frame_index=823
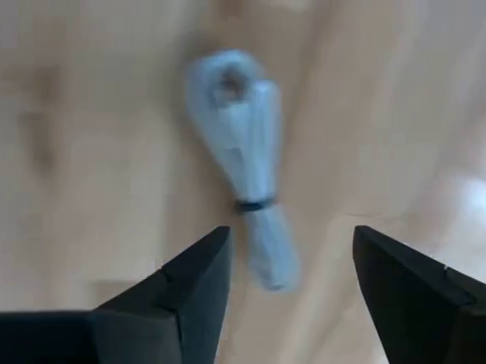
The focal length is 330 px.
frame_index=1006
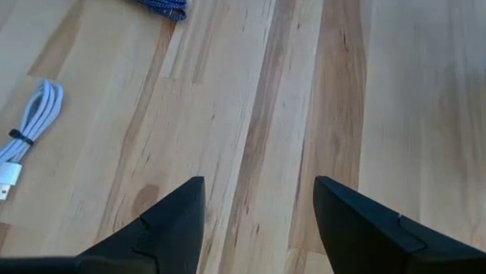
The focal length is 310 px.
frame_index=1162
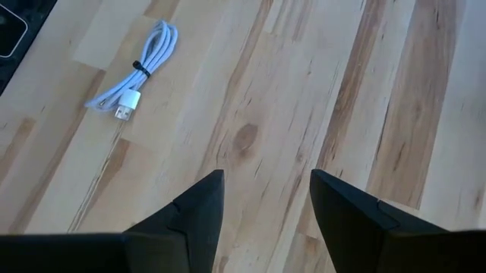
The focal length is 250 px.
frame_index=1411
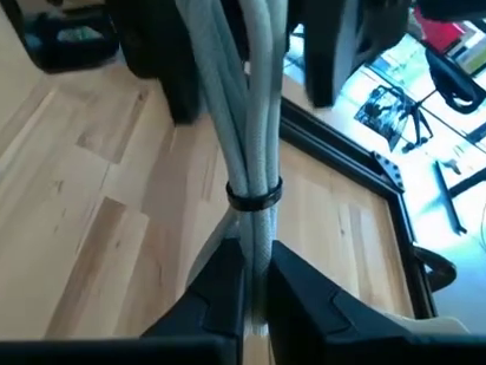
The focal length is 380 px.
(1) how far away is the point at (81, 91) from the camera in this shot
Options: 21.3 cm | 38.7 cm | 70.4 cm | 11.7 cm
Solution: 38.7 cm
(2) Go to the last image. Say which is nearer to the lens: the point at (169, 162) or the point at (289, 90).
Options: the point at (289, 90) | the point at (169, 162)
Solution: the point at (169, 162)
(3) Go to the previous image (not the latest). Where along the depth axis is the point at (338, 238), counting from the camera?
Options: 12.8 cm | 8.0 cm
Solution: 8.0 cm
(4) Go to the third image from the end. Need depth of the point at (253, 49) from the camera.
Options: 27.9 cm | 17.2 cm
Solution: 27.9 cm
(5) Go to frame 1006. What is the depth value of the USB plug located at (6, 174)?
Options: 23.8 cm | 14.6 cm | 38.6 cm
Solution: 23.8 cm
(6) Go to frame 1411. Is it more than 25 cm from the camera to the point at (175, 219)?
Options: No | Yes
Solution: Yes
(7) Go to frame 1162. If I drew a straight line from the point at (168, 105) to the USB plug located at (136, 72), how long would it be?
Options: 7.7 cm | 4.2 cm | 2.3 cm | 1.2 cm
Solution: 4.2 cm
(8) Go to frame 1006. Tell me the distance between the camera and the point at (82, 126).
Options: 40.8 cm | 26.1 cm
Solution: 26.1 cm
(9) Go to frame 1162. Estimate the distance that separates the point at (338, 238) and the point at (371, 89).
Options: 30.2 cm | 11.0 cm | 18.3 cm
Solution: 18.3 cm
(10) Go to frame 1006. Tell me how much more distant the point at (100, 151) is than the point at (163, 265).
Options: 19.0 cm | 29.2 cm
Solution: 19.0 cm
